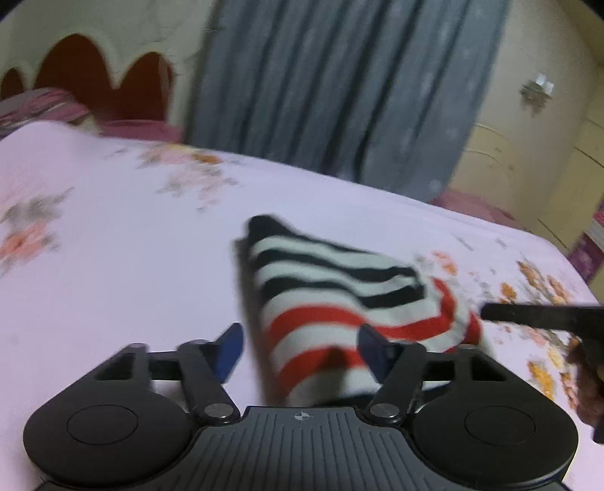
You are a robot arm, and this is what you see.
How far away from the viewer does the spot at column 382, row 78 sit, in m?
1.260 m.

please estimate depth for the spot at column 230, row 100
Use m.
Maybe 1.224 m.

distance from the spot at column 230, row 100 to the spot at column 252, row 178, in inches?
Close to 40.0 in.

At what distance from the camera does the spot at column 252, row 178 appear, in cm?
Depth: 48.7 cm.

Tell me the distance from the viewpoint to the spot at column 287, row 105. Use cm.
131.2 cm.

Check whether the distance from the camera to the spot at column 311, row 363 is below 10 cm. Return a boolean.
false

